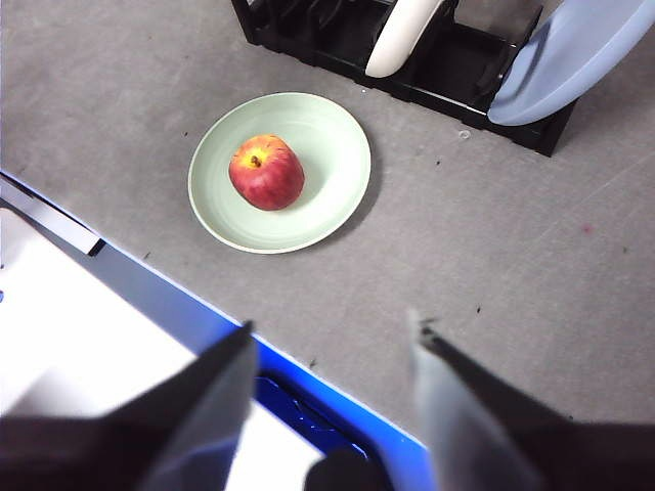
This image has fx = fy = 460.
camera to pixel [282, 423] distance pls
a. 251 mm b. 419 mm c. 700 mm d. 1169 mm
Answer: b
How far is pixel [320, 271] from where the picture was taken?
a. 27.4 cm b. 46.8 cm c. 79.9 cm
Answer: b
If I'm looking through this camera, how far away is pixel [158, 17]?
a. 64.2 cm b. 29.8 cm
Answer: a
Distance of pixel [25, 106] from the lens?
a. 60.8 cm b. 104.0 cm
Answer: a
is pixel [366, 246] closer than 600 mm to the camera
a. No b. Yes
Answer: b
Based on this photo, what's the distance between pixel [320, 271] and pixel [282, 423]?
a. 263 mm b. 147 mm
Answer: b
